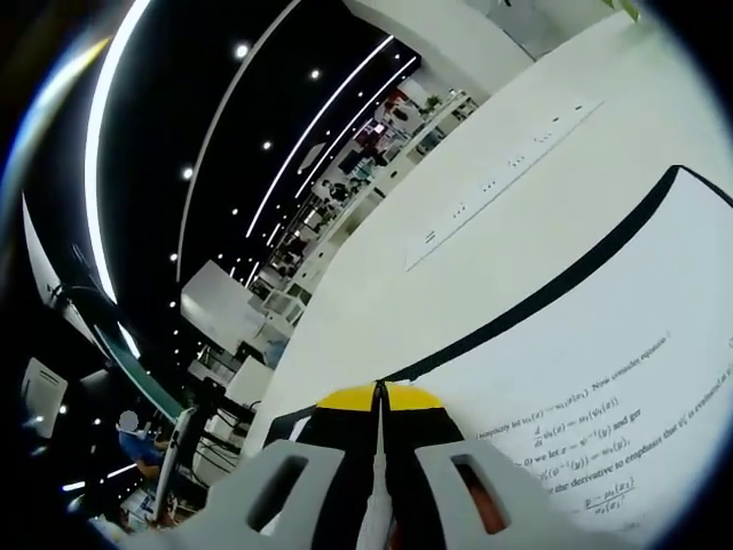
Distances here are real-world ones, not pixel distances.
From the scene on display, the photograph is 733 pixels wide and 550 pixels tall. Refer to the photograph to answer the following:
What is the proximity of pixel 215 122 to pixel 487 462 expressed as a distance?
3.070m

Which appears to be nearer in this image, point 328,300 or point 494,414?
point 494,414

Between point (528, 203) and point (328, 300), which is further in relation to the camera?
point (328, 300)

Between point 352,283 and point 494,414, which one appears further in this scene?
point 352,283

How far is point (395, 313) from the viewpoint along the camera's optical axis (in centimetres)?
21.6

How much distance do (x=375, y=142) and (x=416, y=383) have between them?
5076 millimetres

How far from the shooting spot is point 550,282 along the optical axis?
9.4 centimetres

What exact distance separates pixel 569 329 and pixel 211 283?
504.0cm

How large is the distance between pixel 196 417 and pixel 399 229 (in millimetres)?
516

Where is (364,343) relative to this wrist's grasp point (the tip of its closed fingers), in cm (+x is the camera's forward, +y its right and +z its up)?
(10.3, -1.4, 0.2)

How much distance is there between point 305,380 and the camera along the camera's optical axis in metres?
0.297

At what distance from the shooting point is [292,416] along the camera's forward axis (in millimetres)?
249

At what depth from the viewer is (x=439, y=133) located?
3.739m

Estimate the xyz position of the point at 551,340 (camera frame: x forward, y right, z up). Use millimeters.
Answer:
(72, 66, -23)

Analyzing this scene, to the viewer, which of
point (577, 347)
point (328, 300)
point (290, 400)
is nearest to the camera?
point (577, 347)

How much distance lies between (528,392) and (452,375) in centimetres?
4.2

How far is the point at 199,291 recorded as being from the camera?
3712mm

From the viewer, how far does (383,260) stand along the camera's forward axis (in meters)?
0.353

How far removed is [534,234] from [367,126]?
510.7 cm

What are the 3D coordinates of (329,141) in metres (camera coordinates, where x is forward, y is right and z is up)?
(5.309, -1.159, 3.504)

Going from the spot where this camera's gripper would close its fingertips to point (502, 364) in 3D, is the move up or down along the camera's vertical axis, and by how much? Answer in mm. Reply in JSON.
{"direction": "up", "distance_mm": 27}

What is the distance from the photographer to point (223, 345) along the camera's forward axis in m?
3.861

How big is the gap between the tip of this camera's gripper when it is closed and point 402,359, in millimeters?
40

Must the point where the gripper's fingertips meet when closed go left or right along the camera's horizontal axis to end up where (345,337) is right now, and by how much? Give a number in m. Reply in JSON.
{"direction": "left", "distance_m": 0.039}

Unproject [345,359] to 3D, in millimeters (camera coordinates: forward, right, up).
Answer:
(239, -31, -81)

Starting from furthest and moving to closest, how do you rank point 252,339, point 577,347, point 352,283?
point 252,339 → point 352,283 → point 577,347

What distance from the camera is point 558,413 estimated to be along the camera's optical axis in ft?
0.170
